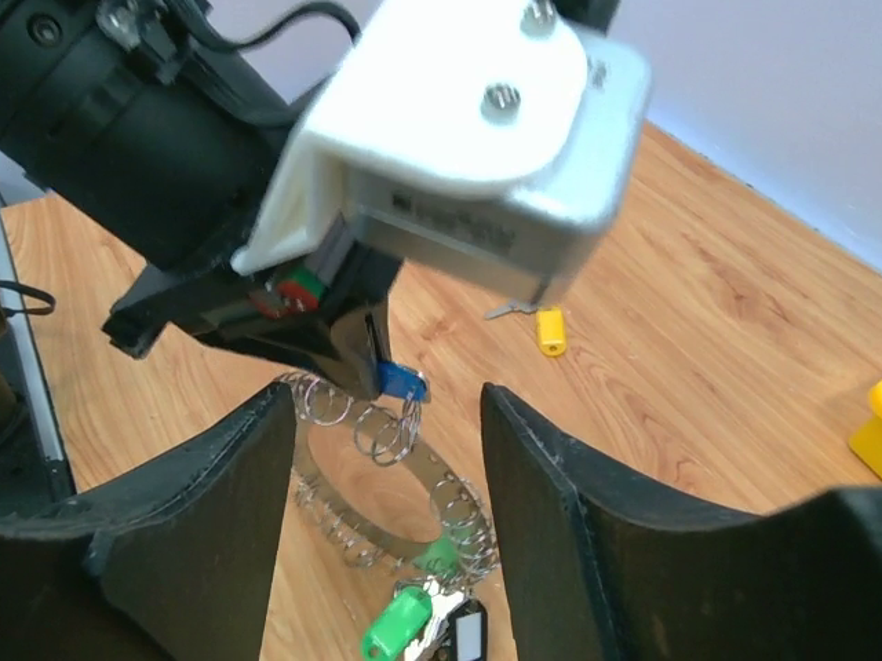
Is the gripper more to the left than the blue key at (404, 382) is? Yes
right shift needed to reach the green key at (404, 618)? Yes
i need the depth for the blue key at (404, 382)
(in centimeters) Approximately 22.2cm
